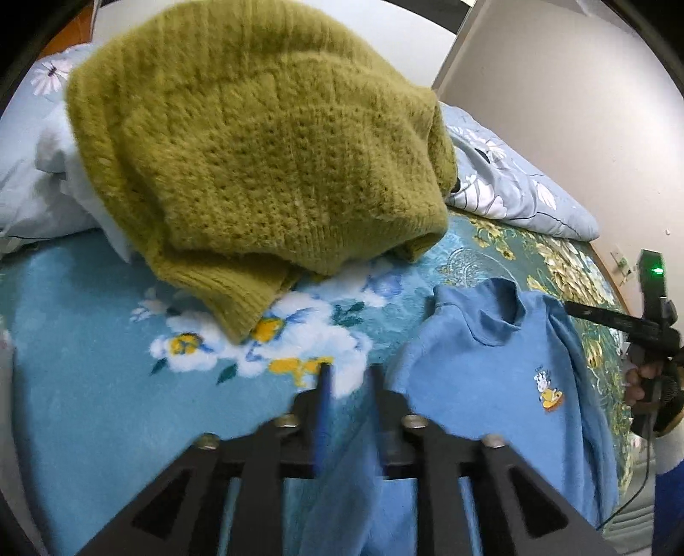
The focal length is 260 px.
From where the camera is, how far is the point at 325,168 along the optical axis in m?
0.150

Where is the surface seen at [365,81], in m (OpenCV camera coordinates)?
(0.014, -0.153, 0.136)

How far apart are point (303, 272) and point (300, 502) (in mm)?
177

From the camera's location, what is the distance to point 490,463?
54mm

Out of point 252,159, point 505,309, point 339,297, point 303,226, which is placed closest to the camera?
point 252,159

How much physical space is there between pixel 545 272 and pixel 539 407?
0.918 feet

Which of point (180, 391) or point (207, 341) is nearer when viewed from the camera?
point (180, 391)

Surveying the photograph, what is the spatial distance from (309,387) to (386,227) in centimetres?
12.9

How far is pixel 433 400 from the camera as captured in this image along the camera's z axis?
191 millimetres

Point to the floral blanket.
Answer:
(85,385)

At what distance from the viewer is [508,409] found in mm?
199

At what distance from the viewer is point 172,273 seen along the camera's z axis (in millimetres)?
145

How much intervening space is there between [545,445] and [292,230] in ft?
1.013

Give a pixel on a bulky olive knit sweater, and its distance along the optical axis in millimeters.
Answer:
(257, 150), 131 millimeters

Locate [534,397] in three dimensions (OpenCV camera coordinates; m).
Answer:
(0.198, 0.102, 0.211)

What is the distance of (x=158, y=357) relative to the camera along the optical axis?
151mm

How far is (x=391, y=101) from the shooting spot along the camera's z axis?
153 mm

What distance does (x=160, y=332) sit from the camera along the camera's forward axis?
16.1 centimetres

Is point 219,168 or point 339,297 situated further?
point 339,297

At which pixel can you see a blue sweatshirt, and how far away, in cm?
[492,377], 21.7 cm
